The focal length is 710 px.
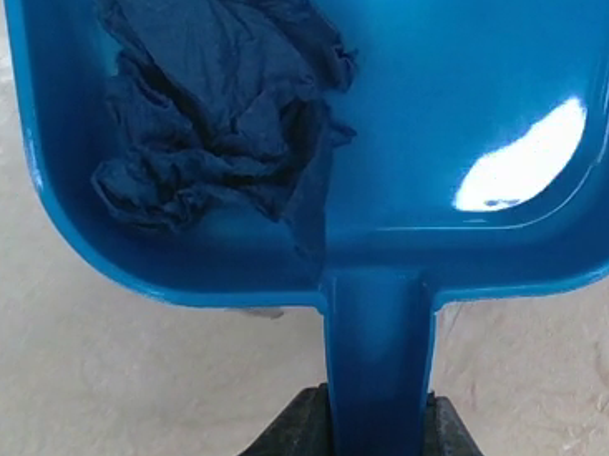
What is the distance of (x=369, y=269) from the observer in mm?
134

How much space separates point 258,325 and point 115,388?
0.037 metres

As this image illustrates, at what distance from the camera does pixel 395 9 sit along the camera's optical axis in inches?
5.54

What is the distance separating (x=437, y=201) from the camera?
0.147m

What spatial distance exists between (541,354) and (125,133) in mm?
110

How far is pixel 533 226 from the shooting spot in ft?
0.476

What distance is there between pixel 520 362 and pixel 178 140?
0.099 meters

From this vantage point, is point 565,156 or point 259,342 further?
point 259,342

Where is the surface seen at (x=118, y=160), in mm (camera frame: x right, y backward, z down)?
(-32, -134, -12)

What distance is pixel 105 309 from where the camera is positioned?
167 millimetres

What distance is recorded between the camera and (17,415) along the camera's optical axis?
0.176m

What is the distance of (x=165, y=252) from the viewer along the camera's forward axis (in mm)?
138

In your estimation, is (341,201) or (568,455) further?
(568,455)

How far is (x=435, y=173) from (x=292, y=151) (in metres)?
0.031

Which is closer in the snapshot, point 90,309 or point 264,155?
point 264,155

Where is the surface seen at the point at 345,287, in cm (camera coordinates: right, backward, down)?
(0.8, -13.1, 1.1)

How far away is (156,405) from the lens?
176 millimetres
